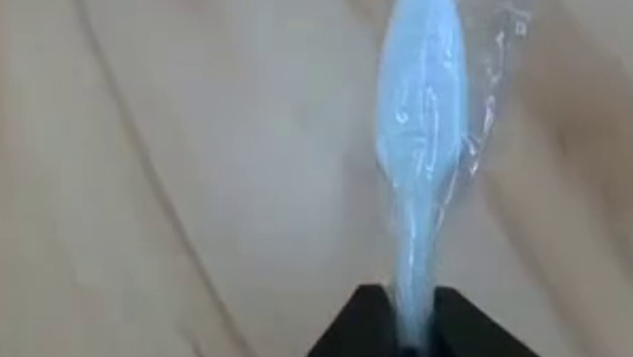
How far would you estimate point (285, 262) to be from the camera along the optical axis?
0.479 feet

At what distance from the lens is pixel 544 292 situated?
0.478 ft

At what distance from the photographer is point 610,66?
15.6cm

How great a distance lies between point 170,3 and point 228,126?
3.1 cm

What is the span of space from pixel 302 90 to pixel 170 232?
0.042 m

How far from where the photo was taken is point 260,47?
15.5cm

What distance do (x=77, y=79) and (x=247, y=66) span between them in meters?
0.037

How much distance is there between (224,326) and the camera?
143 millimetres

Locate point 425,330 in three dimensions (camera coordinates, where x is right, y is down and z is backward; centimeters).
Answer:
(1.4, 2.0, -9.0)

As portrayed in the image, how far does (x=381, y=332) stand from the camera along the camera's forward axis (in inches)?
3.35

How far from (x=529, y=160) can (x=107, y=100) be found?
9.4cm

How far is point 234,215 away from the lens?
148mm

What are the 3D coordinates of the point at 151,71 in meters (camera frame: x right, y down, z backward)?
(-0.036, -0.024, -0.154)

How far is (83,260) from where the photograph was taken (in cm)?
14.5
